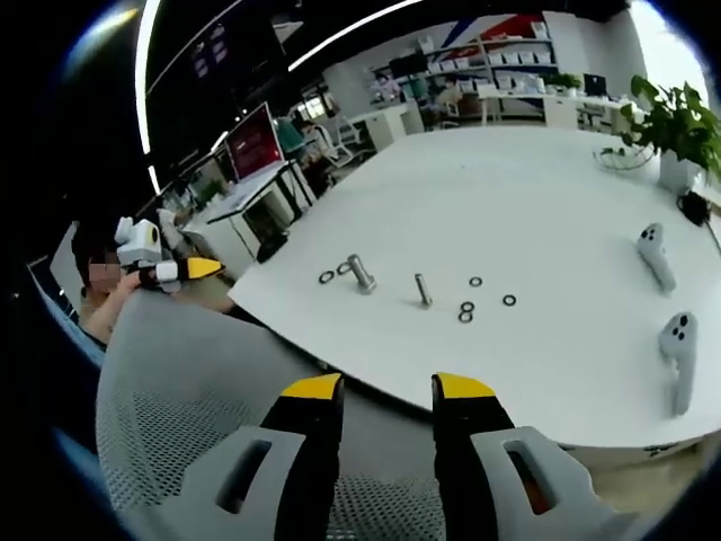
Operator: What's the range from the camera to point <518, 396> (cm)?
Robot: 19.6 cm
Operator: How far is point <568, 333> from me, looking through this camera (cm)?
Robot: 21.5 cm
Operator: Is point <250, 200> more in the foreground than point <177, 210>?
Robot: yes
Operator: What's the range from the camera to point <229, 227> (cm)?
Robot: 198.5 cm
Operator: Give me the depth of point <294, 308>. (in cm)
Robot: 43.9 cm
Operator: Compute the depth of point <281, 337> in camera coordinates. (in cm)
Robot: 41.1 cm
